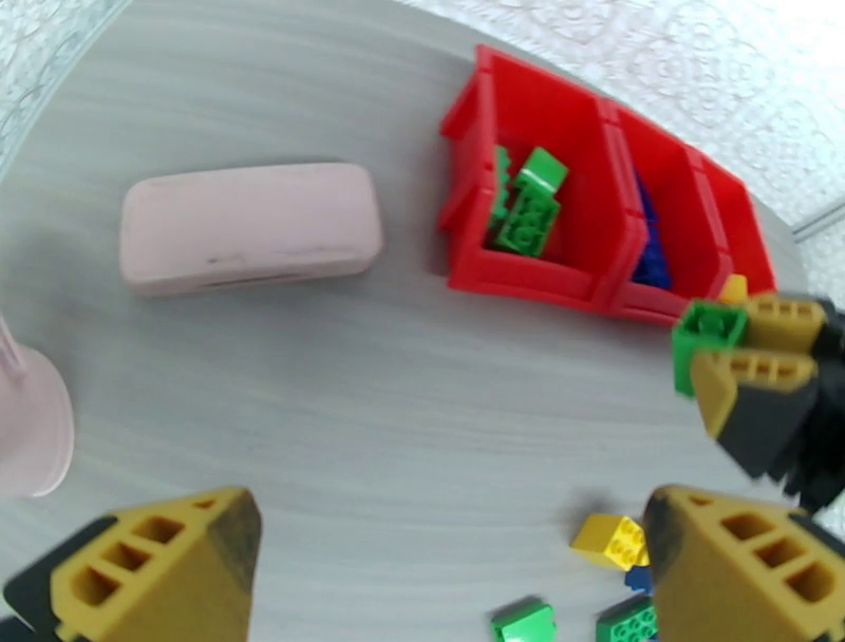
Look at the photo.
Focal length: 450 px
Input: Operator question: how far should I jog the arm left/right and up/down to center on the small yellow brick near (612,540)? Report lengths in cm.
Output: right 11.0 centimetres; down 16.6 centimetres
Input: Fingertip proximity: the glossy green sloped brick near (529,623) or the green lego near (711,326)?
Output: the green lego
Input: How far is it, along the gripper's heading, from the fingertips to the small yellow brick near (612,540)? Report lengths in cm.
Output: around 8.9 centimetres
